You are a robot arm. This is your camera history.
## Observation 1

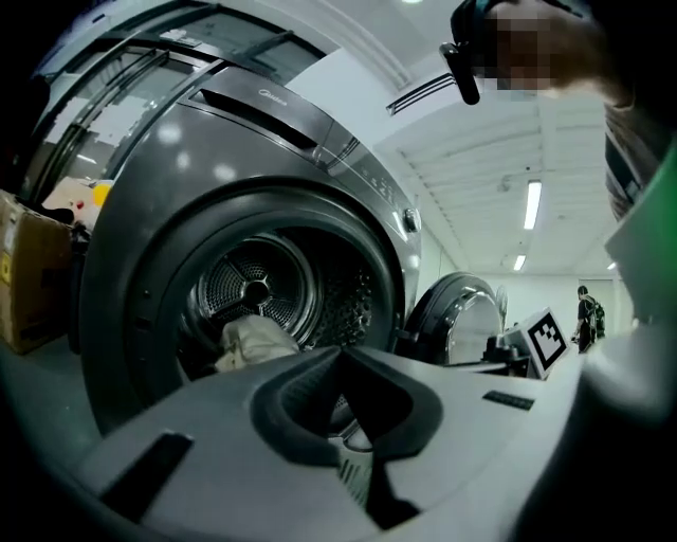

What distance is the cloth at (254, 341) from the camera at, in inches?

about 12.6 inches

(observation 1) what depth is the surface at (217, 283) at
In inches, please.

about 19.4 inches

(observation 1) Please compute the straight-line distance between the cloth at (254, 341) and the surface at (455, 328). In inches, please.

about 18.4 inches

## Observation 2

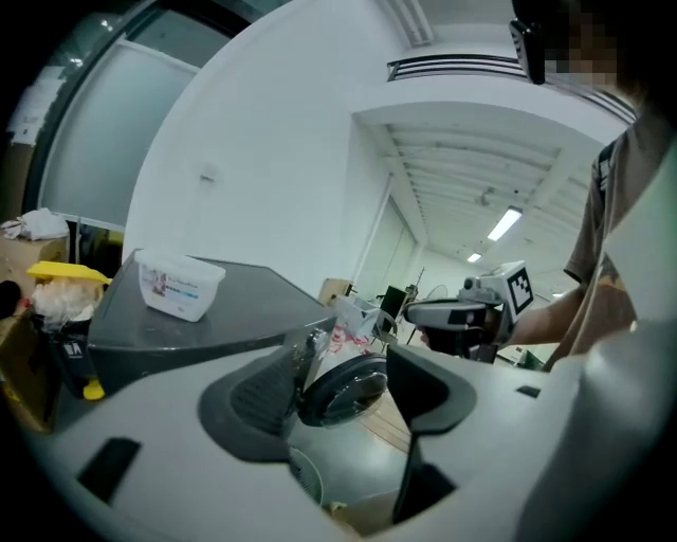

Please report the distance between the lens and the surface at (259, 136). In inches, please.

about 29.5 inches

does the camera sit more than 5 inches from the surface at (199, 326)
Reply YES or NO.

YES

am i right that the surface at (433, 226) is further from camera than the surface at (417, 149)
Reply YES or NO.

YES

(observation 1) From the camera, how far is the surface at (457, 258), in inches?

about 158.3 inches

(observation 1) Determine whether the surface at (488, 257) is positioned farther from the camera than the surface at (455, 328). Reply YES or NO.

YES

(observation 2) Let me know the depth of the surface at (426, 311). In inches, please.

about 7.1 inches

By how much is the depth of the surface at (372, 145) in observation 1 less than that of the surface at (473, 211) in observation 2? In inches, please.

24.5 inches

